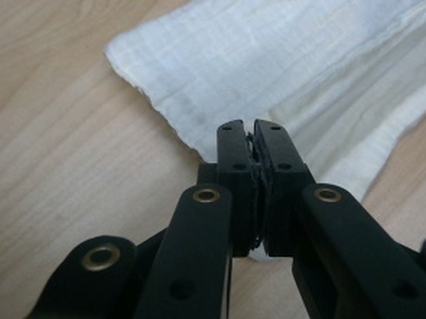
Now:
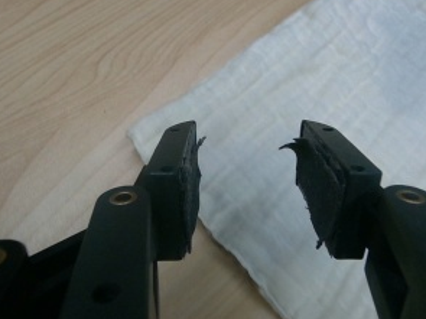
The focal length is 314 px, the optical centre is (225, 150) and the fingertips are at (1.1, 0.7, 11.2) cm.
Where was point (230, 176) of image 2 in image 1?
[199, 86]
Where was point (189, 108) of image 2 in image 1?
[165, 27]
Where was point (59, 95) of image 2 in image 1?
[43, 32]
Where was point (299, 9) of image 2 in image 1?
out of view
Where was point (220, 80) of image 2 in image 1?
[196, 3]
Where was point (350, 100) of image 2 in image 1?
[325, 25]
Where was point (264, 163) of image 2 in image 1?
[235, 77]
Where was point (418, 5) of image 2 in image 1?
out of view
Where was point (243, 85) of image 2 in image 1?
[218, 8]
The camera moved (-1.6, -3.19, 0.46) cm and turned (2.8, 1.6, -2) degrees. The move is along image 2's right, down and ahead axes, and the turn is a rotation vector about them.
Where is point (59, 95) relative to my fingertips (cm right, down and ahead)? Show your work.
Match in image 1: (43, 32)
Lens distortion: small
Without the rotation = (43, 32) rotated by (-2.8, -1.6, 2) degrees = (38, 41)
Disparity in y = 41 - 95 = -54 px
Pixels from centre = 41 - 150 = -109 px
Depth = (focal length * move down - pixels from centre * move ahead) / disparity = (314 * (-3.19) - (-109) * 0.46) / (-54) = (-1001.66 - (-50.14)) / (-54) = -951.52 / (-54) = 17.6 cm
Right of the camera = (x - centre x) * depth / focal length = (59 - 225) * 17.6 / 314 = -9.3 cm
Down from the camera = (y - centre y) * depth / focal length = (95 - 150) * 17.6 / 314 = -3.1 cm
Offset = (right, down, depth) - fingertips = (-9.3, -3.1, 17.6) - (1.1, 0.7, 11.2) = (-10.4, -3.8, 6.4) cm
Between the fingers? no
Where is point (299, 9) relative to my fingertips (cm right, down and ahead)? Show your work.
Match in image 1: out of view, so can't triangulate
Depth: about 21.1 cm
Right of the camera = (x - centre x) * depth / focal length = (299 - 225) * 21.1 / 314 = 5.0 cm
Down from the camera = (y - centre y) * depth / focal length = (9 - 150) * 21.1 / 314 = -9.5 cm
Offset = (right, down, depth) - fingertips = (5.0, -9.5, 21.1) - (1.1, 0.7, 11.2) = (3.9, -10.2, 9.9) cm
Between the fingers? no
